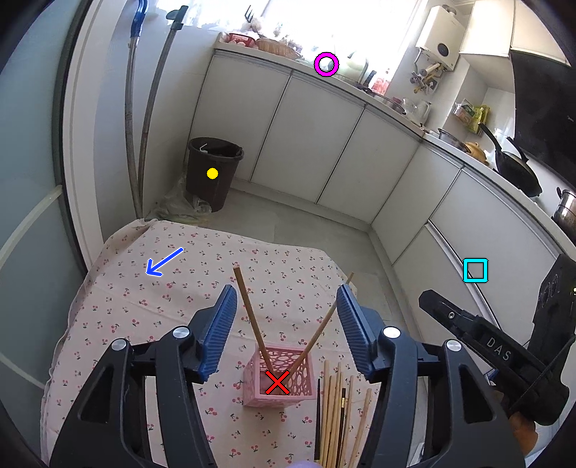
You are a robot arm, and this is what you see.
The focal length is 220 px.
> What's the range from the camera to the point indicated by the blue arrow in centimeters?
36.8 cm from the camera.
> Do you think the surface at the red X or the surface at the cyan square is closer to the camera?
The surface at the red X, it seems.
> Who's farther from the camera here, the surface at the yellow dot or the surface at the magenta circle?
The surface at the magenta circle is the farther one.
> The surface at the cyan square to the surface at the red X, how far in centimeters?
I'd say 77.4 cm.
